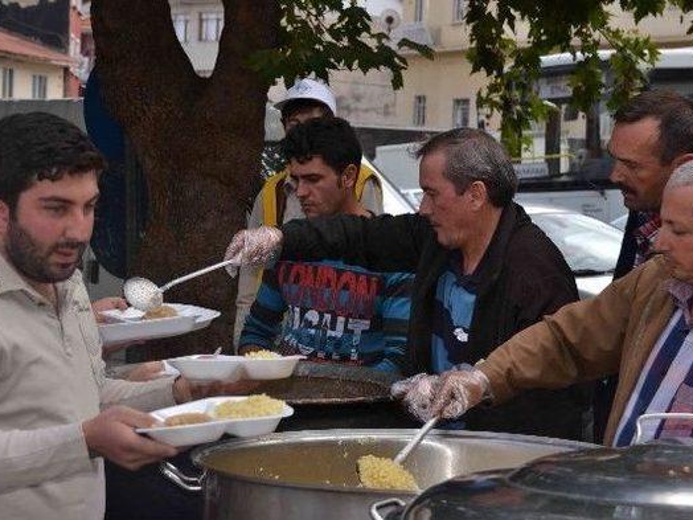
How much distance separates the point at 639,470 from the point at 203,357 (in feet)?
6.23

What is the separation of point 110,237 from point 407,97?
134ft

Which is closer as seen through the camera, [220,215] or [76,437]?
[76,437]

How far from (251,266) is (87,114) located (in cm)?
308

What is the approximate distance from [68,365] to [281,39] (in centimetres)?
396

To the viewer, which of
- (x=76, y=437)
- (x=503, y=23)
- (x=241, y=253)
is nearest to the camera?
(x=76, y=437)

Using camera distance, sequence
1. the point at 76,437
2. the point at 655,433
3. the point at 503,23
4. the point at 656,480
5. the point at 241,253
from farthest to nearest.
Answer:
the point at 503,23 → the point at 241,253 → the point at 655,433 → the point at 76,437 → the point at 656,480

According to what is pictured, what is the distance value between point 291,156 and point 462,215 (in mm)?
1106

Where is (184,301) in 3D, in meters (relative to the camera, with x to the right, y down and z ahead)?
(-0.74, 0.19, 7.30)

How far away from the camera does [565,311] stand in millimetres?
4224

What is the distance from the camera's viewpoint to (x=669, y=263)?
389 centimetres

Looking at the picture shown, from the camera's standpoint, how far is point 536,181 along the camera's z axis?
18334 millimetres

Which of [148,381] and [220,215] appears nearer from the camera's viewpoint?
[148,381]

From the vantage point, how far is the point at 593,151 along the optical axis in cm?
1819

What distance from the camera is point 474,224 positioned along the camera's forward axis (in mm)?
4731

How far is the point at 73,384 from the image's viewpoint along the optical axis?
3.48 metres

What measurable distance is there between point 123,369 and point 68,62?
52302 millimetres

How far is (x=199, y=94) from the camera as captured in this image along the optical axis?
7252 millimetres

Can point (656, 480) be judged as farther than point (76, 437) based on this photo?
No

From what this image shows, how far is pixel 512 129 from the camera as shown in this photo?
32.8 feet

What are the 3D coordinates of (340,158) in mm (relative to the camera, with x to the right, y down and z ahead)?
(-21, -356, 5602)

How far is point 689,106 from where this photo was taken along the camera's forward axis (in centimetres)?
523

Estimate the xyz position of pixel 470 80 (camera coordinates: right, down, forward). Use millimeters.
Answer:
(3518, -5117, 45634)
